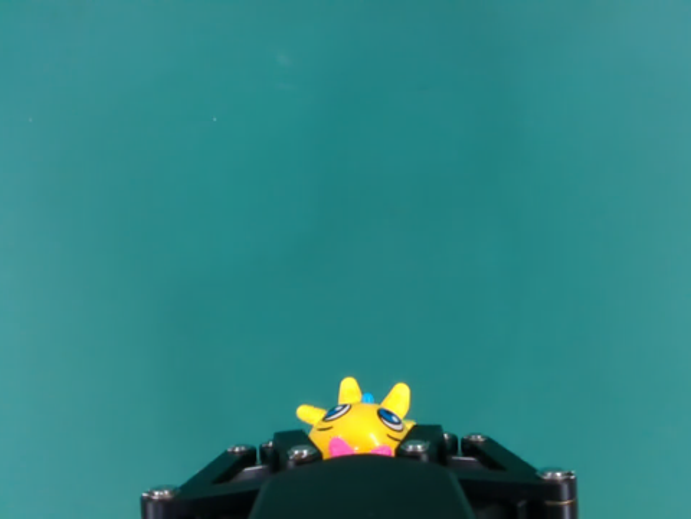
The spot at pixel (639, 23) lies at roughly 44.1 centimetres from the camera.
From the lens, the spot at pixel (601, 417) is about 42.5 centimetres away.
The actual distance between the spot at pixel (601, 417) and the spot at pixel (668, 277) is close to 10.3 centimetres.
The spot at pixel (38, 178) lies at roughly 46.5 centimetres from the camera.
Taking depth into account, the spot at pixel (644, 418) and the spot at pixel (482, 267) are 14.4 centimetres apart.
